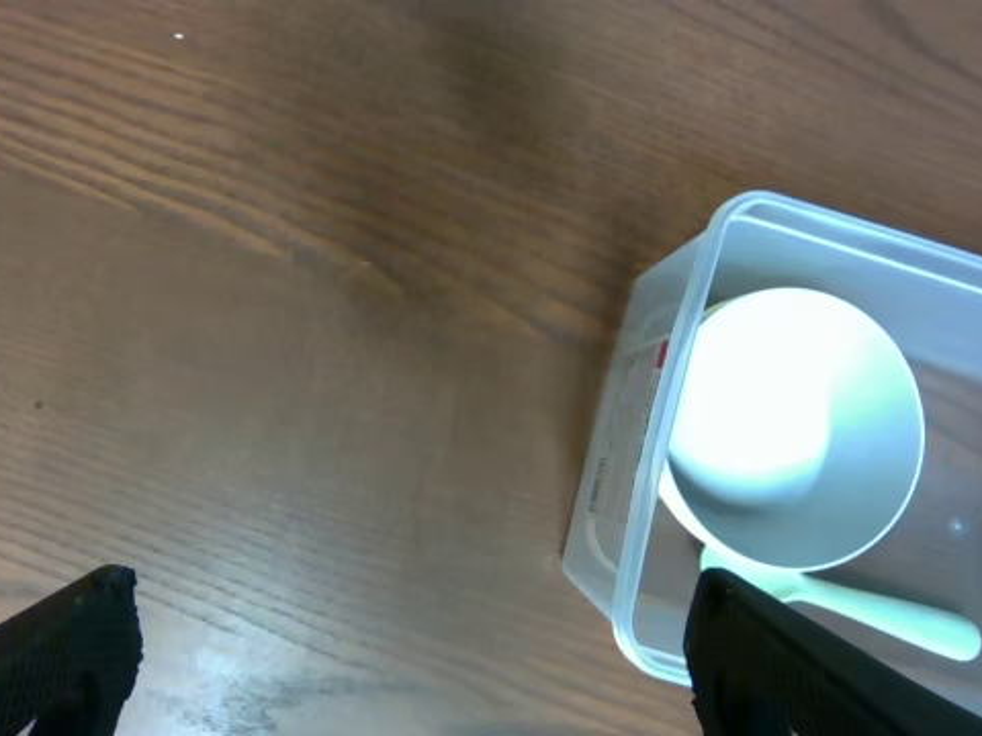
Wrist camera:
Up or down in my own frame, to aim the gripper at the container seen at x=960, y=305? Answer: It's down in the gripper's frame.
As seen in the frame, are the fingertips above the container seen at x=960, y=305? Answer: No.
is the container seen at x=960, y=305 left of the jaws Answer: no
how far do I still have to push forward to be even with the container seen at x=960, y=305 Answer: That'd be 0.197 m.
